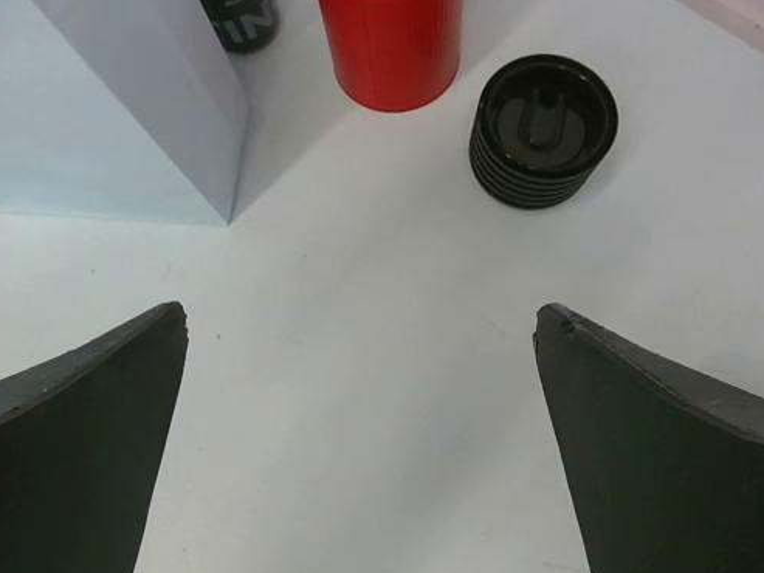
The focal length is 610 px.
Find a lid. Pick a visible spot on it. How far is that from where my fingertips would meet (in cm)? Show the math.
Where the fingertips would meet: pixel (358, 317), depth ≈ 14.9 cm
Lid: pixel (547, 113), depth ≈ 41.0 cm
Forward = object depth − fingertip depth = 41.0 − 14.9 = 26.1 cm
Right of the fingertips ≈ 12.6 cm
Down from the fingertips ≈ -10.9 cm
Distance = √(forward² + right² + down²) = √(26.1² + 12.6² + (-10.9)²) = 31.0 cm
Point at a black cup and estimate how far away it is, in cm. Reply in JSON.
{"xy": [240, 11], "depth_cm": 46.6}
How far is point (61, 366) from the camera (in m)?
0.101
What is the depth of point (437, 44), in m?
0.427
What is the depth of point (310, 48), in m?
0.521
